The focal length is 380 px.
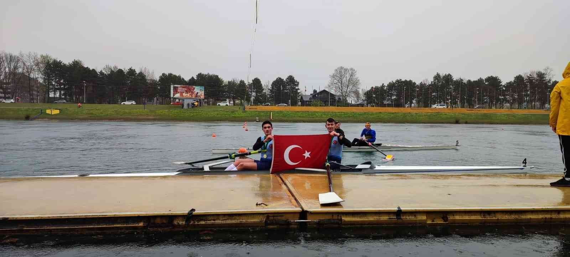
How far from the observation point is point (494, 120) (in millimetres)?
62656

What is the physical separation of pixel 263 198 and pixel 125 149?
15.6 meters

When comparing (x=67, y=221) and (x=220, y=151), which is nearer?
(x=67, y=221)

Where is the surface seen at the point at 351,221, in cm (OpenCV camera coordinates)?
(103, 145, 586)

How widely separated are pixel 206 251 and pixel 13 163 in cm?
1342

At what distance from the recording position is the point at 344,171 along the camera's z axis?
9.62m

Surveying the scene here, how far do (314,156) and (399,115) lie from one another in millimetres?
60345

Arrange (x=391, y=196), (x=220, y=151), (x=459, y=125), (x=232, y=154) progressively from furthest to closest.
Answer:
(x=459, y=125), (x=220, y=151), (x=232, y=154), (x=391, y=196)

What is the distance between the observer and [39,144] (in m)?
21.5

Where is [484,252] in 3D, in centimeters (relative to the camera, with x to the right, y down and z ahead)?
(271, 168, 510)

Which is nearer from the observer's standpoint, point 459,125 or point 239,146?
point 239,146

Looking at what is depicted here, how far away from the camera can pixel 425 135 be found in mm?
33844

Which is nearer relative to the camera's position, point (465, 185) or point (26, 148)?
point (465, 185)

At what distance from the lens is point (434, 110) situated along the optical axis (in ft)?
234

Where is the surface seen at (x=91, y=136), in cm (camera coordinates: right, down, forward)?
(-1432, 57, 2780)

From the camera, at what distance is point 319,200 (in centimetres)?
617

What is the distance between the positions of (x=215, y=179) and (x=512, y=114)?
232ft

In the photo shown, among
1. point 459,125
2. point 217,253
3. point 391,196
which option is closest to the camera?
point 217,253

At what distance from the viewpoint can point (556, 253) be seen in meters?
5.04

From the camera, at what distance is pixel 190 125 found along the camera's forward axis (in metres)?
46.1

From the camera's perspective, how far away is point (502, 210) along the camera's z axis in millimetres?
5961

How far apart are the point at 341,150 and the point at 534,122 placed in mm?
64437

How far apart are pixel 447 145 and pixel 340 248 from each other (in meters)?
18.3
